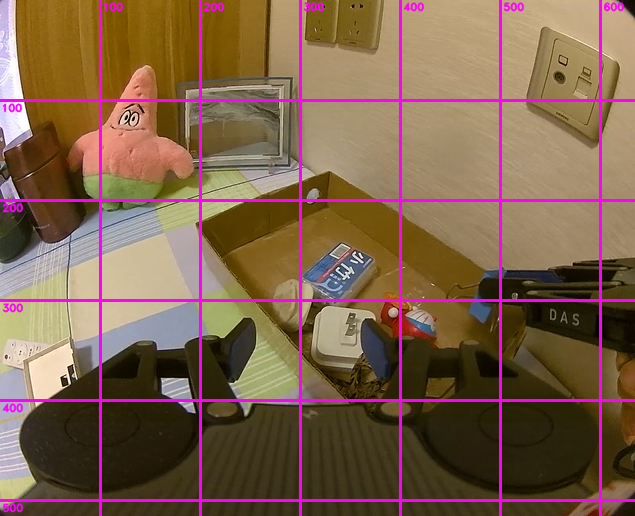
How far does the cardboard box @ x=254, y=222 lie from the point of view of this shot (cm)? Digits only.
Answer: 37.9
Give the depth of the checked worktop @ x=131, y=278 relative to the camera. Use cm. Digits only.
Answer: 34.0
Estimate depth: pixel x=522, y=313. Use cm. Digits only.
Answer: 25.6
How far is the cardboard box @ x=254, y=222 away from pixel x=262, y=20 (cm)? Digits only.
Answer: 44.0
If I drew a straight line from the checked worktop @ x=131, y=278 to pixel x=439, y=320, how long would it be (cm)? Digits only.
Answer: 38.8
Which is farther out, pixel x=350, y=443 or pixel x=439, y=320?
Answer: pixel x=439, y=320
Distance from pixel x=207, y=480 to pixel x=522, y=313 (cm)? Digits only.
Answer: 33.3
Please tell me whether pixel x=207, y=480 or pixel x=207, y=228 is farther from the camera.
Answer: pixel x=207, y=228
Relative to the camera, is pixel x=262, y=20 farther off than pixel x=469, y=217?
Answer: Yes.
